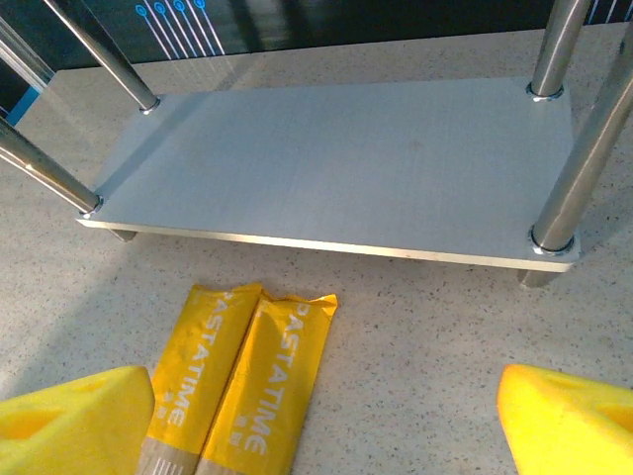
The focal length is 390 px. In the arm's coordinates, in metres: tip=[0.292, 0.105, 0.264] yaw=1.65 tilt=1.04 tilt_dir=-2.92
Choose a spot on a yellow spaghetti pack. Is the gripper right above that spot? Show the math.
Yellow spaghetti pack: at (253, 437)
Spot straight below the gripper: (400, 452)
Offset right in the image ≈ -0.110 m
Offset up in the image ≈ 0.010 m
Image right, in the arm's axes = (cos(yaw), sin(yaw)) = (cos(1.65), sin(1.65)) = (-0.079, 0.997)
Image up, in the arm's axes = (-sin(yaw), cos(yaw)) = (-0.997, -0.079)
Move = offset right × image right + offset up × image up = -0.110 × (-0.079, 0.997) + 0.010 × (-0.997, -0.079) = (-0.001, -0.110) m
New position = tip + move = (0.292, 0.105) + (-0.001, -0.110) = (0.291, -0.005) m
Distance to move = √((-0.001)² + (-0.110)²) = 0.110 m
Lined up (within 0.02 m)? 0.110 ≥ 0.02, so no
